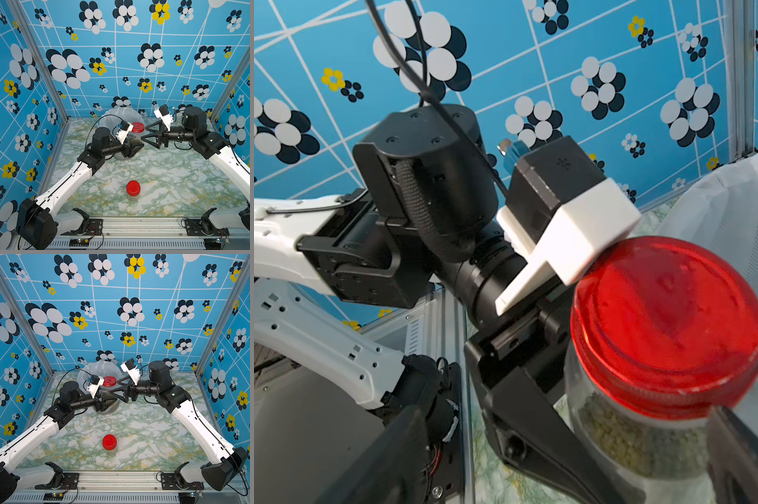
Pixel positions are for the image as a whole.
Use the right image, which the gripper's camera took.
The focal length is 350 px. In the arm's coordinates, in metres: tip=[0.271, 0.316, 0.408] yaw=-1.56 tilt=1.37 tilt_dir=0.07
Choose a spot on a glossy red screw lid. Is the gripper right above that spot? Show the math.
Glossy red screw lid: at (667, 321)
Spot straight below the gripper: (601, 498)
Offset right in the picture: about 0.034 m
Offset up in the picture: about 0.025 m
Picture right, in the arm's axes = (cos(yaw), sin(yaw)) = (cos(-1.56), sin(-1.56)) = (0.011, -1.000)
Picture up, in the arm's axes = (-sin(yaw), cos(yaw)) = (1.000, 0.011)
Move = offset right * picture right + offset up * picture up = 0.034 * (0.011, -1.000) + 0.025 * (1.000, 0.011) = (0.025, -0.034) m
Goal = tip + move = (0.271, 0.316) + (0.025, -0.034) = (0.296, 0.282) m
Distance to move = sqrt(0.025^2 + (-0.034)^2) = 0.042 m
Lined up (within 0.02 m)? 0.042 >= 0.02, so no
